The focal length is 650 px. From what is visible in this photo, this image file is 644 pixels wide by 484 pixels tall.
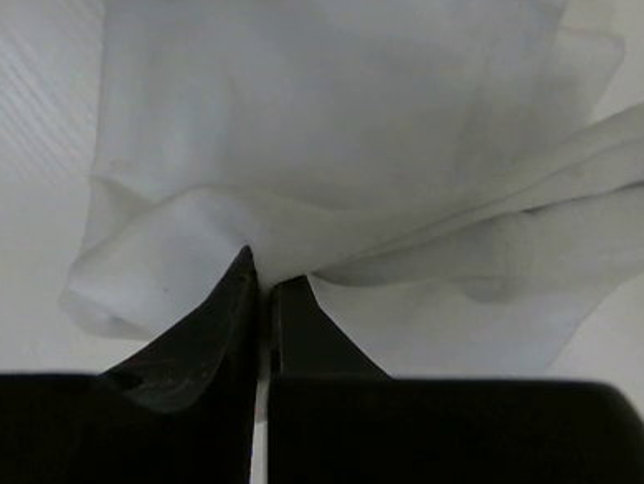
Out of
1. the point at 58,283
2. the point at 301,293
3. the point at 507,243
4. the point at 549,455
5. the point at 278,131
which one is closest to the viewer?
the point at 549,455

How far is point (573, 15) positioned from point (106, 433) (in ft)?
0.83

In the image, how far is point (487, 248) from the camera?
0.17 m

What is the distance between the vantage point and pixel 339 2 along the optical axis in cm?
23.5

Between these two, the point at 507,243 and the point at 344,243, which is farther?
the point at 507,243

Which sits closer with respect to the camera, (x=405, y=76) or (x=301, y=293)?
(x=301, y=293)

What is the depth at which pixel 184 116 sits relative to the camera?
0.830 ft

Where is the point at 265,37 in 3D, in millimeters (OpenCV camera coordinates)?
(-22, -78, 241)

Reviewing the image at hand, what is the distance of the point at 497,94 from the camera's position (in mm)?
243

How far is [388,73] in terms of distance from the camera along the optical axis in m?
0.24

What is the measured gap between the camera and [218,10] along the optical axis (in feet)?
0.78

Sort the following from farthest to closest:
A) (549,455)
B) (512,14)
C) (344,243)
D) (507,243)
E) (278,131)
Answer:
(278,131) > (512,14) > (507,243) > (344,243) > (549,455)

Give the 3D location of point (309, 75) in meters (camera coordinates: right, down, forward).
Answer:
(-0.005, -0.065, 0.247)

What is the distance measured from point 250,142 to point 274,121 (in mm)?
13

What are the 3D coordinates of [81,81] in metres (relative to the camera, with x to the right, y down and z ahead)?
(-0.096, -0.064, 0.250)

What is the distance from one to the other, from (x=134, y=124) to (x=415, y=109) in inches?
4.41

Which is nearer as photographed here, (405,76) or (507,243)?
(507,243)

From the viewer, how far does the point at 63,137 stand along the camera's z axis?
260mm

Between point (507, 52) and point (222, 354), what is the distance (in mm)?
193

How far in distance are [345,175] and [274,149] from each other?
0.100ft

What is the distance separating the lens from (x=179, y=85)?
0.814 ft

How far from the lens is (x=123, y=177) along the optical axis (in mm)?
264

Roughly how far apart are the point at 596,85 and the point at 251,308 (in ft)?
0.63
